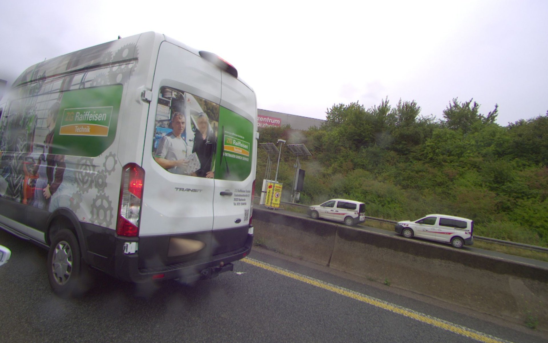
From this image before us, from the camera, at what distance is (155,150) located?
8.22 feet

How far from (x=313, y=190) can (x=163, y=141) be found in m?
27.7

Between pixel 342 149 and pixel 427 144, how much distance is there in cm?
917

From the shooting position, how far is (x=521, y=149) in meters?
25.7

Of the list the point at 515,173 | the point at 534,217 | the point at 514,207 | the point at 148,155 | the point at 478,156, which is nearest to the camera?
the point at 148,155

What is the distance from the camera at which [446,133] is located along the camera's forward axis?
98.5ft

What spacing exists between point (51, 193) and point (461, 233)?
64.7ft

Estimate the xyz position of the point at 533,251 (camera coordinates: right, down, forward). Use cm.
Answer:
(1720, 464, 1880)

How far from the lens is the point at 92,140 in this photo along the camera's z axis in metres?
2.80

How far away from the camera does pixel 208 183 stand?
9.78 feet

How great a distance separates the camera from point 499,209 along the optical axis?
74.4ft

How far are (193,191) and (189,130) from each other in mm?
579

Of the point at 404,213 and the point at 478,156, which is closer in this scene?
the point at 404,213

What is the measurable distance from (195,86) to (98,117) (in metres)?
1.03

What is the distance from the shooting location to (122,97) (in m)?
2.64

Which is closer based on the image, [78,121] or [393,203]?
[78,121]

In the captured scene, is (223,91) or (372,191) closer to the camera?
(223,91)

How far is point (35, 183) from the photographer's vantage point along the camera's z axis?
132 inches

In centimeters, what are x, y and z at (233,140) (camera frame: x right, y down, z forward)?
(-50, -45, 334)

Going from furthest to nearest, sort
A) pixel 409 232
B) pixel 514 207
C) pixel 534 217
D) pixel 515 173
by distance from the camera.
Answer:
pixel 515 173, pixel 514 207, pixel 534 217, pixel 409 232

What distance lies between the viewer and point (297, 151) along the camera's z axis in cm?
2950

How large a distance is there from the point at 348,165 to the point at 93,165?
3243 centimetres

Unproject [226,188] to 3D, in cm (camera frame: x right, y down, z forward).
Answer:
(-56, 11, 322)
